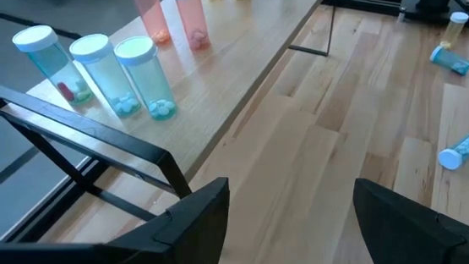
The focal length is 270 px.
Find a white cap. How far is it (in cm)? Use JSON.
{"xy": [136, 51], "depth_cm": 19.2}
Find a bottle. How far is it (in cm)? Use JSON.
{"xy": [35, 40], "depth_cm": 19.7}
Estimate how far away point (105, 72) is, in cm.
20.0
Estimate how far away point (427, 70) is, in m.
0.48
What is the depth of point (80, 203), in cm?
34.1
